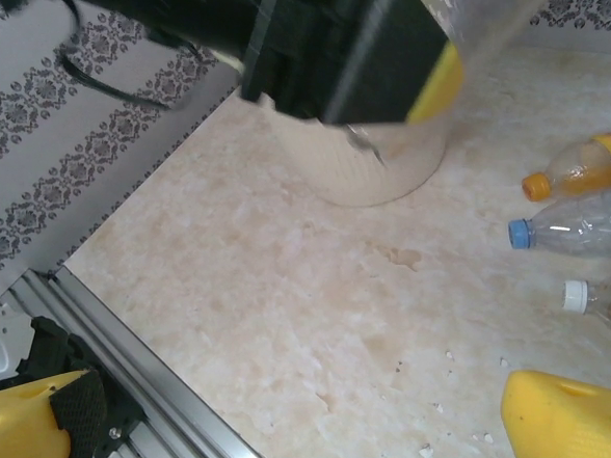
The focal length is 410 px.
In terms of distance from the camera, by what margin does the metal rail at pixel (166, 388) exceed point (560, 445)? Reply in plain English. Answer: Along the viewing axis, the metal rail at pixel (166, 388) lies beyond point (560, 445) by 43 cm.
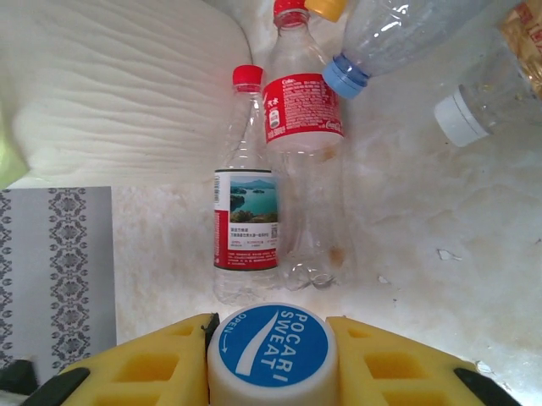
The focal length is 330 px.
In terms of distance from the camera, by what margin does point (40, 111) exceed the cap at pixel (271, 344)? Reply in plain English. Answer: Along the viewing axis, point (40, 111) lies beyond the cap at pixel (271, 344) by 16 cm.
